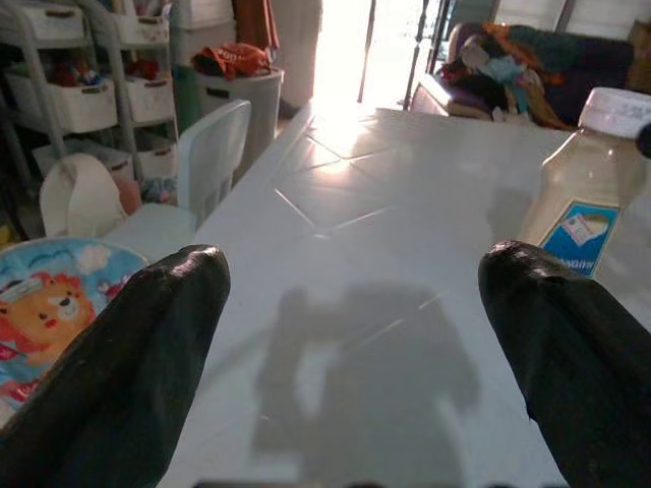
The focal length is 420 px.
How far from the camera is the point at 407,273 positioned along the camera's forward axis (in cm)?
30.3

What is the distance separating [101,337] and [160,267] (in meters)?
0.02

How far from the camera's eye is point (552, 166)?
10.35 inches

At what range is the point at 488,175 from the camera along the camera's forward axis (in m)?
0.50

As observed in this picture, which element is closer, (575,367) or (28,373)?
(575,367)

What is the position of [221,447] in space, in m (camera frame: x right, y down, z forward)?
(-0.046, 0.089, 0.179)

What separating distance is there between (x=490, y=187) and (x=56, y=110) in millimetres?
1400

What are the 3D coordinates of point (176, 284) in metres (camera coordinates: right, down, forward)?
(-0.027, 0.007, 0.075)

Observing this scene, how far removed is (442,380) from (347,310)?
0.234 feet

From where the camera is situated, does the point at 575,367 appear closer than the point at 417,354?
Yes

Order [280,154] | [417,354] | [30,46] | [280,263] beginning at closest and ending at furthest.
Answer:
1. [417,354]
2. [280,263]
3. [280,154]
4. [30,46]

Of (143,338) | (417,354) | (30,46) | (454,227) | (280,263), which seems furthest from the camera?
(30,46)

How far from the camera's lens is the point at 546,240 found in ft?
0.86

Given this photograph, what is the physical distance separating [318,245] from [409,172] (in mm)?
204

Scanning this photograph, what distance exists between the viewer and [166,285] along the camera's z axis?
0.07m

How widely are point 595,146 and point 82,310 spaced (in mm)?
877

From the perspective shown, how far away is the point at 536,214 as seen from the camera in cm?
27.5

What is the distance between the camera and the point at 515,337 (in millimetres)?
86

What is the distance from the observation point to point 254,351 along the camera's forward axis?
0.741 ft

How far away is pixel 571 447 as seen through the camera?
0.07m

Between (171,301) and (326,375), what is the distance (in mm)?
161

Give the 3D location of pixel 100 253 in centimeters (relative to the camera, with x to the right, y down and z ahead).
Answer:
(-47.8, 2.2, 86.9)

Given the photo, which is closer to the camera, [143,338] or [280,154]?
[143,338]
